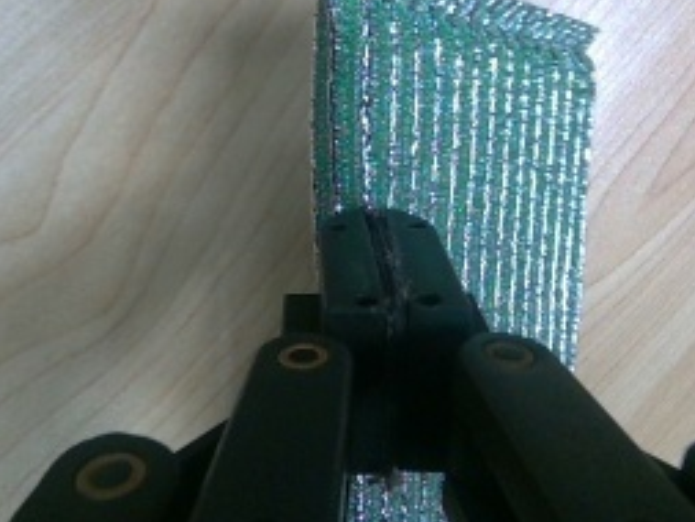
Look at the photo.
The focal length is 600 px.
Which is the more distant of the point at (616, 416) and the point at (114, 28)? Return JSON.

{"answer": "point at (616, 416)"}

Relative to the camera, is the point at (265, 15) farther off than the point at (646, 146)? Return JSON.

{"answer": false}

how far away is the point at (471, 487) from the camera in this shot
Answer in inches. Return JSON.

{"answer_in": 3.0}

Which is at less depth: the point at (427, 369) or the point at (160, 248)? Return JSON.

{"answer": "point at (427, 369)"}

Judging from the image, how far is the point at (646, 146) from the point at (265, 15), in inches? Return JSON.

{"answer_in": 4.5}

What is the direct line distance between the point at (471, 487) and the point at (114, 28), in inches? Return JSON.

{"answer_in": 4.7}

